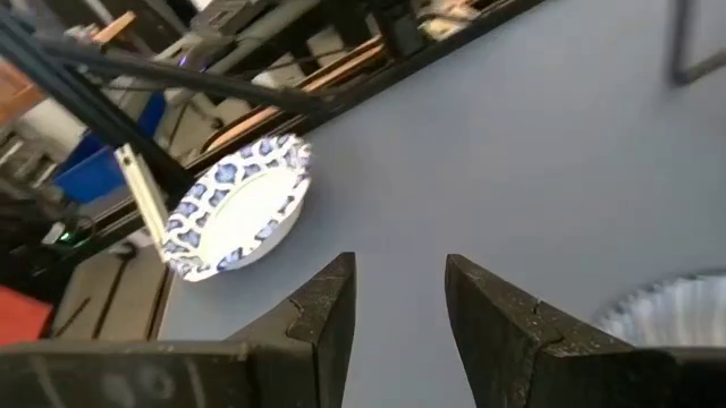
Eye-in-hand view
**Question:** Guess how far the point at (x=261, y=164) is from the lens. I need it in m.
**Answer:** It's about 0.459 m away.

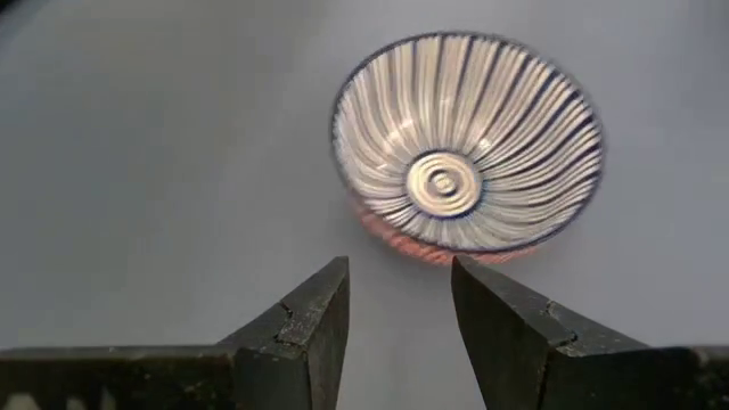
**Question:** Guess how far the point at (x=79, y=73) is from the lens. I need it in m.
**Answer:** It's about 0.281 m away.

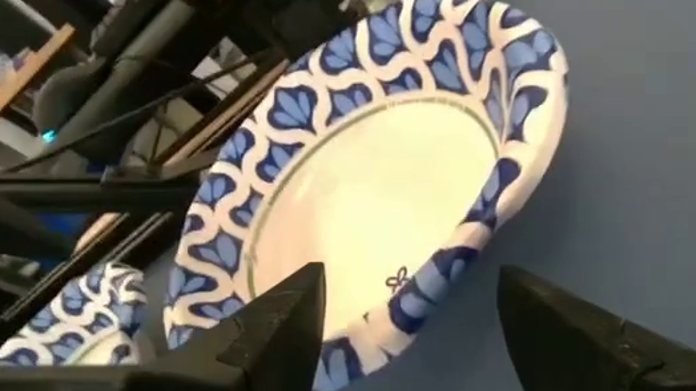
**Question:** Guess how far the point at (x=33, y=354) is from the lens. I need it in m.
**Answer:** It's about 0.273 m away.

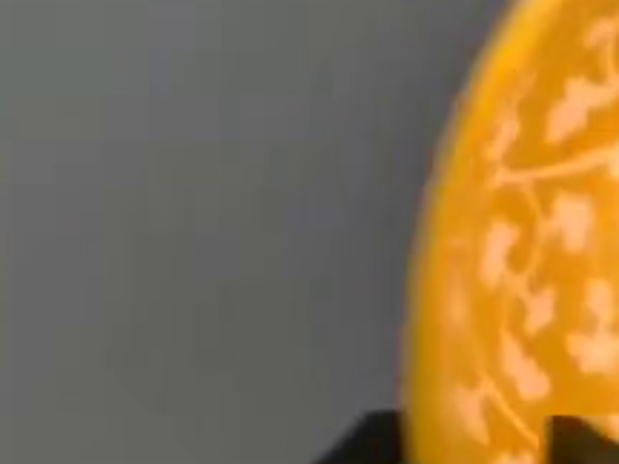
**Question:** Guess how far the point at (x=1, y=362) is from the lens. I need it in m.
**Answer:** It's about 0.152 m away.

